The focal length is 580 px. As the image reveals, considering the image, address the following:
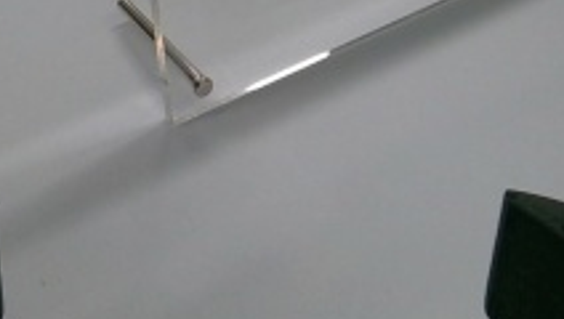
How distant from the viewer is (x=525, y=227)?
93 mm

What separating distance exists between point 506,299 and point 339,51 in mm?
177

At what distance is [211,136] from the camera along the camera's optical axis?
8.79 inches

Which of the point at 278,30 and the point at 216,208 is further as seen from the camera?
the point at 278,30

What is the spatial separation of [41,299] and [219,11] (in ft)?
0.51

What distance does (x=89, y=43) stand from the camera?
0.25m

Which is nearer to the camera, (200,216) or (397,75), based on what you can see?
(200,216)

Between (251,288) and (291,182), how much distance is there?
46 millimetres

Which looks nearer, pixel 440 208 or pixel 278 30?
pixel 440 208

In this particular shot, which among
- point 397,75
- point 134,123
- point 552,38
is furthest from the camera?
point 552,38

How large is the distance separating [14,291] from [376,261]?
11.9 centimetres

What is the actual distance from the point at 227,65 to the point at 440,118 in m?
0.09

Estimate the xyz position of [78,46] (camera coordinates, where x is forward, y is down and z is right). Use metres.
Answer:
(0.249, -0.051, -0.090)

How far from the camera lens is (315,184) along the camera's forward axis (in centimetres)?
21.4

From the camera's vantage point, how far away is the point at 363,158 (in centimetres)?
22.4

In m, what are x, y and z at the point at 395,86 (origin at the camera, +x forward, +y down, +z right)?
(0.250, -0.030, 0.045)

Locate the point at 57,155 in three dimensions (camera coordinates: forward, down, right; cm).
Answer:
(21.0, -0.2, -8.5)

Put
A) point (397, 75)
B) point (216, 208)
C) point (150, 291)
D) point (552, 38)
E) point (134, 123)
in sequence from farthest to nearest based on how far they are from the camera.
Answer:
point (552, 38) → point (397, 75) → point (134, 123) → point (216, 208) → point (150, 291)

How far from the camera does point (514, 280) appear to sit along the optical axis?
95mm

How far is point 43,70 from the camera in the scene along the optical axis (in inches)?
9.35

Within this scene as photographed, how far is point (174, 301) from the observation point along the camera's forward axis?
0.587ft

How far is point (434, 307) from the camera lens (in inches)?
7.43
